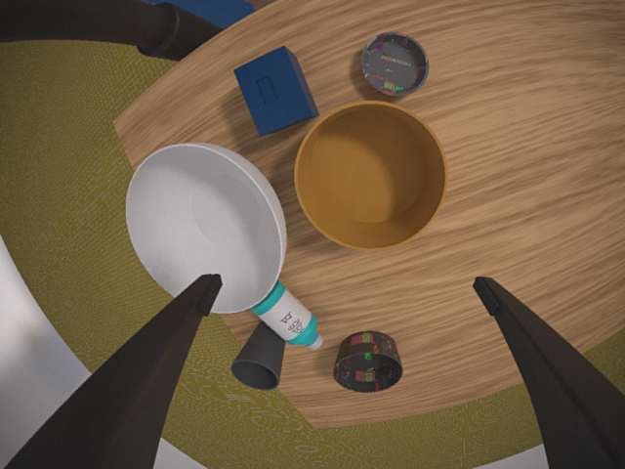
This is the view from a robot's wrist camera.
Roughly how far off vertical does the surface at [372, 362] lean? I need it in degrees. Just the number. 90
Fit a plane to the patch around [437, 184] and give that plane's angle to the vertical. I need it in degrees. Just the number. 2
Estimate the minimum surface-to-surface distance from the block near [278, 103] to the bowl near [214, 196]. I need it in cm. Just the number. 3
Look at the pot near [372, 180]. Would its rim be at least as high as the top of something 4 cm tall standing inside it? yep
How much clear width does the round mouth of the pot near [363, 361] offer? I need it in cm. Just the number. 12
